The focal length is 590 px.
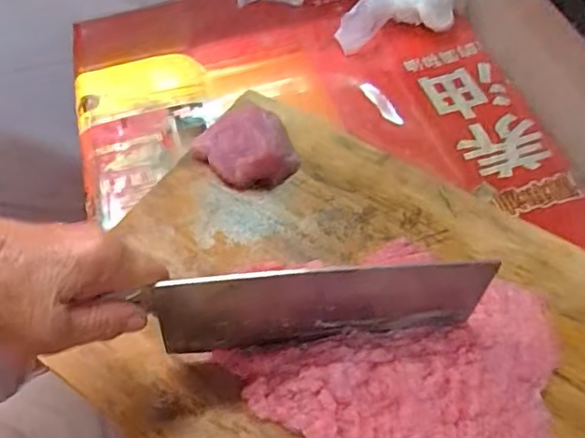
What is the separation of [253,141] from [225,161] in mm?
29

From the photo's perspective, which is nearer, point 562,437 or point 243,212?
point 562,437

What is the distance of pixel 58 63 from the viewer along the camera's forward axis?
2.191ft

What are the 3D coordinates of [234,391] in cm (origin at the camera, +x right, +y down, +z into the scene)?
(-3.9, 11.7, 39.0)

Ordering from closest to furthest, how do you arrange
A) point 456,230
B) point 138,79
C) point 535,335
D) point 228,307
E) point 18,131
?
point 228,307, point 535,335, point 456,230, point 138,79, point 18,131

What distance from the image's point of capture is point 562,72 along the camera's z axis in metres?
0.57

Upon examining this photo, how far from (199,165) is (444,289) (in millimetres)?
228

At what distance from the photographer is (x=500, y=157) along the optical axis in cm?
53.0

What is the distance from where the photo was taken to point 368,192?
0.48 m

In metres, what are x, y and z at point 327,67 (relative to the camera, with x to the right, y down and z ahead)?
(0.034, -0.151, 0.604)

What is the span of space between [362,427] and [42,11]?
0.53 metres

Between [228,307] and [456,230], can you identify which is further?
[456,230]

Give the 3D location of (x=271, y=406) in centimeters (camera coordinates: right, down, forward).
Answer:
(-1.4, 12.2, 37.8)

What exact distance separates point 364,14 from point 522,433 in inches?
16.09

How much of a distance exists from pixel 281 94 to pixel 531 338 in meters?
0.30

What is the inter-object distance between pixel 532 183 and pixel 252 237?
238 millimetres

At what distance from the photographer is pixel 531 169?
0.52m

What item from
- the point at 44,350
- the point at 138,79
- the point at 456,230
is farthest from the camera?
the point at 138,79

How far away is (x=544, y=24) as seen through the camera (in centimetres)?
57.1

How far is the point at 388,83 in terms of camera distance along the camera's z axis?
1.930 feet

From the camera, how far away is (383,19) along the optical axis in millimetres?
605

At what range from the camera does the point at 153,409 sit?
38.5 centimetres

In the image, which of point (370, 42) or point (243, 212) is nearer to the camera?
point (243, 212)
